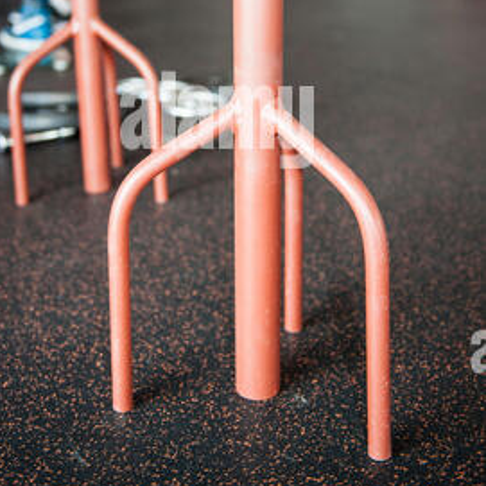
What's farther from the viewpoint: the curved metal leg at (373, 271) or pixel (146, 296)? Pixel (146, 296) is farther.
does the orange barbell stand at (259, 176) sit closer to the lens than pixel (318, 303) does Yep.
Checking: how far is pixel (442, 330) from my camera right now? Looks like 105.7 centimetres.
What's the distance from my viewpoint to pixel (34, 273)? That's 117.6 centimetres.
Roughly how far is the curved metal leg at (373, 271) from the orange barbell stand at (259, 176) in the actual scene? I get 12.3 centimetres.
